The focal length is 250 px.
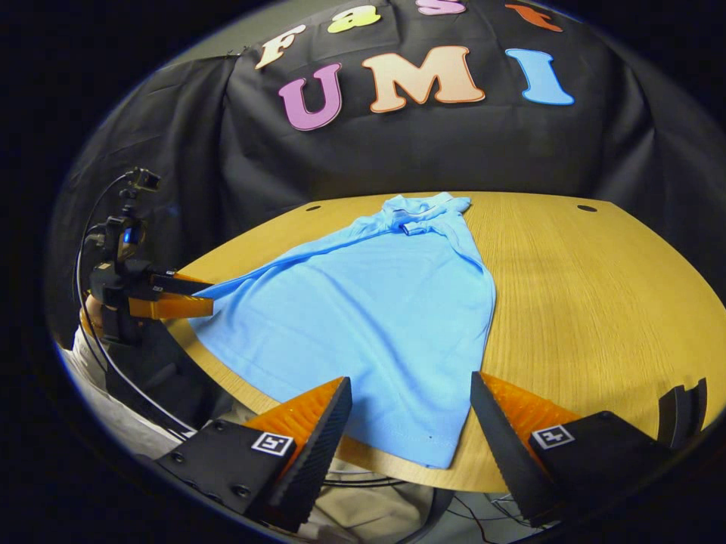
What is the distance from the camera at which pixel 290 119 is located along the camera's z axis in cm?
72.8

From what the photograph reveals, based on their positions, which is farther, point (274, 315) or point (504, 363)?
point (274, 315)

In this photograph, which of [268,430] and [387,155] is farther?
[387,155]

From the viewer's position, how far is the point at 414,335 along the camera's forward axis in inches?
8.07

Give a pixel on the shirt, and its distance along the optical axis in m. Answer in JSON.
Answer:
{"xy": [378, 302], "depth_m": 0.260}

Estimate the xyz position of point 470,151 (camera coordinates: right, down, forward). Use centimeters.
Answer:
(30.0, -41.5, 58.7)

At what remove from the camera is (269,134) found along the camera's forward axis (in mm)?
797

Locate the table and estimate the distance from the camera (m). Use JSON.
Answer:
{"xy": [605, 302], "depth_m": 0.157}

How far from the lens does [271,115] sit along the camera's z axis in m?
0.74

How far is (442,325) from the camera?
0.678 ft

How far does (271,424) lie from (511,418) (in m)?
0.11

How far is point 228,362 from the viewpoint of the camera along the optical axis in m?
0.22

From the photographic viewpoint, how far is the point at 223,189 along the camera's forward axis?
0.97 m

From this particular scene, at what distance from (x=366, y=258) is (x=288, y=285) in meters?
0.12

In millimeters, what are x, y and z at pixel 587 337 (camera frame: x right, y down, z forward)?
(191, 65, 135)

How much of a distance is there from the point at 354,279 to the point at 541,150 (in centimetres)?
67.8

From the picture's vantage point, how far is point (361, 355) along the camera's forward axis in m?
0.20

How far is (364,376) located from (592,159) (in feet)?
2.78

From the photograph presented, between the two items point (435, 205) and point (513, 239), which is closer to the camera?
point (513, 239)
